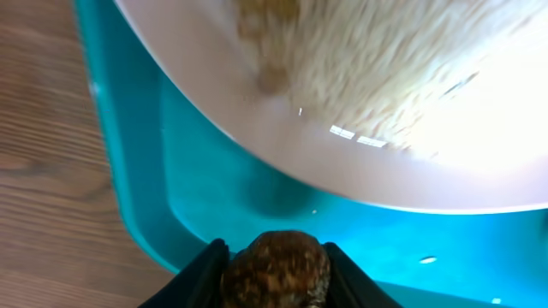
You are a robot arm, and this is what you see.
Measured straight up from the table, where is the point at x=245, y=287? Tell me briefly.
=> It's 5.3 cm up.
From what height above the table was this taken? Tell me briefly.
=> It's 9.1 cm up.
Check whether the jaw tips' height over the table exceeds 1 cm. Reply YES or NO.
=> YES
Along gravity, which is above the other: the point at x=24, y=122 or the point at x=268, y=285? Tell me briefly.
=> The point at x=268, y=285 is higher.
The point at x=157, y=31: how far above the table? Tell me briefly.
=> Its height is 1.9 cm.
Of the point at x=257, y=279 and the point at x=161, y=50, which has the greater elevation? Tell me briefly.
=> It's the point at x=257, y=279.
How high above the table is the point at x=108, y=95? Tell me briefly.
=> It's 1.5 cm up.
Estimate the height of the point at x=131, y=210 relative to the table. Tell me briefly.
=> Its height is 1.6 cm.
